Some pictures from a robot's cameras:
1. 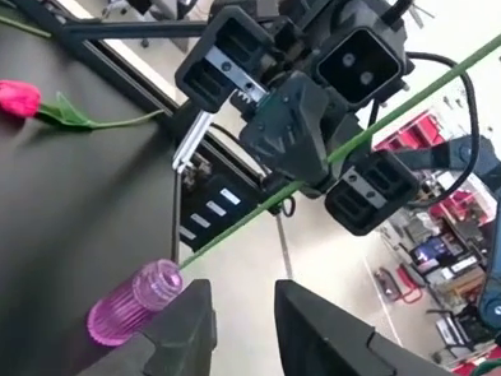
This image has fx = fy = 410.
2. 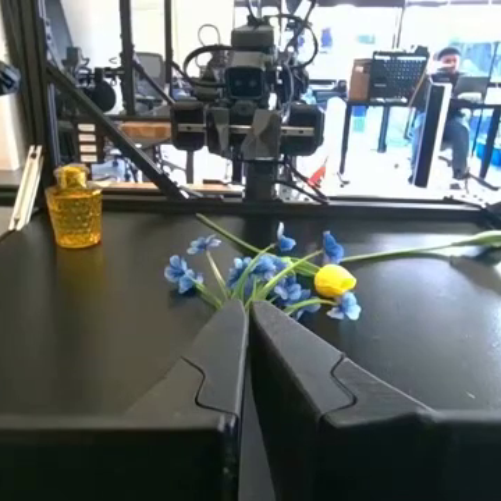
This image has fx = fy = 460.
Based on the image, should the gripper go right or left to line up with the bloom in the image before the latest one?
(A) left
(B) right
A
